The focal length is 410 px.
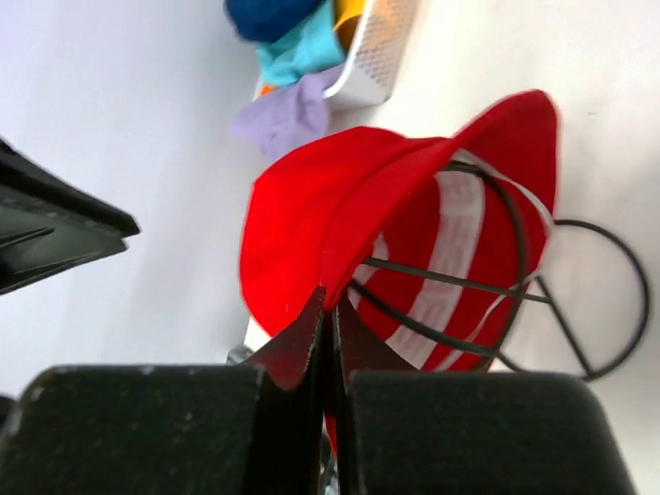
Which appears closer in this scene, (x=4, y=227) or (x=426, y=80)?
(x=4, y=227)

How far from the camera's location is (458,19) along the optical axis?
53.3cm

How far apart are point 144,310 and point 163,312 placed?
34 mm

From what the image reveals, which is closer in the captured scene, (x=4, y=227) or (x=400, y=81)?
(x=4, y=227)

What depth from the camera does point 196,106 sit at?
2.524ft

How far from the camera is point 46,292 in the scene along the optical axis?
0.661m

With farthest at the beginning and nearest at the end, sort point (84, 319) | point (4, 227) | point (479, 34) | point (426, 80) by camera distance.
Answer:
point (84, 319) → point (426, 80) → point (479, 34) → point (4, 227)

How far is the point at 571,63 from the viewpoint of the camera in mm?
388

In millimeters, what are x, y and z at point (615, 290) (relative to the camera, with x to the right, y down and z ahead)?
(221, 31, 314)

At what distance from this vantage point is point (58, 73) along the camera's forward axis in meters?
0.645

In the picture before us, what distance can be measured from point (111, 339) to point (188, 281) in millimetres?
168

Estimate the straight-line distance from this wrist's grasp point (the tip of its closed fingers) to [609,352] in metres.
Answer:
0.272

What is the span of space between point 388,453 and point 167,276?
2.652 ft

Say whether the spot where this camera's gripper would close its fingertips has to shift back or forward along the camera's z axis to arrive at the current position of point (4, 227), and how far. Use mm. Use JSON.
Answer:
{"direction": "forward", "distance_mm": 63}

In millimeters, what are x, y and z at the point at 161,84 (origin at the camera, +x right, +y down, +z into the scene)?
(-317, -305, 732)

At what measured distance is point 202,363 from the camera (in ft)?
2.708

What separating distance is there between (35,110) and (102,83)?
112mm

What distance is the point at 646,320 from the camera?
0.293 meters

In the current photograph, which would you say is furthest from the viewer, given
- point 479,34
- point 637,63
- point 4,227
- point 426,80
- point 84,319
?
point 84,319

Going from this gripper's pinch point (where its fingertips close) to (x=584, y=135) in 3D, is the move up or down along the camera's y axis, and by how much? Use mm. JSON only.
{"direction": "up", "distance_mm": 121}

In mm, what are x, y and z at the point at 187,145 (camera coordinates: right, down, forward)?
(-282, -200, 768)

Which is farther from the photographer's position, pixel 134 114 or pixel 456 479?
pixel 134 114

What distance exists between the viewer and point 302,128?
614mm

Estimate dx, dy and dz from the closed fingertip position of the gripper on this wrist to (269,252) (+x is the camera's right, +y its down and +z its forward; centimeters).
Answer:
(-3.4, -1.6, 7.0)

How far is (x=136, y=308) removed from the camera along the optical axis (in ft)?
2.444

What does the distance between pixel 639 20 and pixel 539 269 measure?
0.232 m

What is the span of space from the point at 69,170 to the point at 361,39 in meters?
0.518
